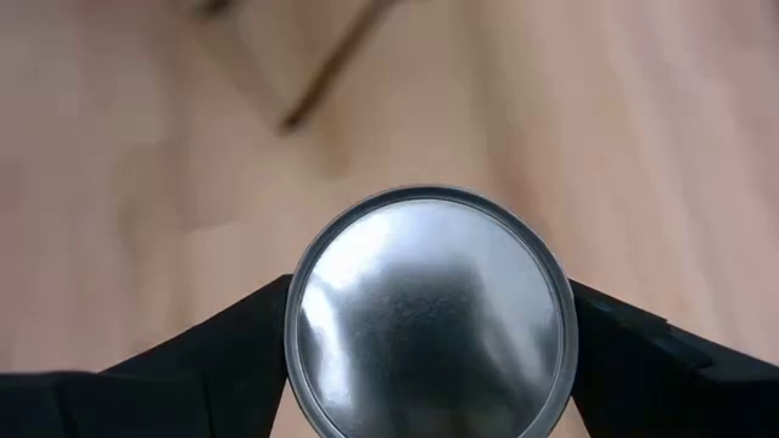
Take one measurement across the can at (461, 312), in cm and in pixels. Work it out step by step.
Physical span ≈ 6.3 cm
Edges: (286, 312), (573, 312)
Span in pixels = 573 - 286 = 287 px
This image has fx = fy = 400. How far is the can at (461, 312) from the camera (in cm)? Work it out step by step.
Distance from the camera = focal length * physical span / span in pixels = 400 * 6.3 / 287 = 8.8 cm
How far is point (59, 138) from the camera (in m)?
0.322
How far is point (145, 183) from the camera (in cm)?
31.5
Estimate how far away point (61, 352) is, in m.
0.296
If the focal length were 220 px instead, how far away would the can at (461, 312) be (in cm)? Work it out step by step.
Distance from the camera = focal length * physical span / span in pixels = 220 * 6.3 / 287 = 4.8 cm
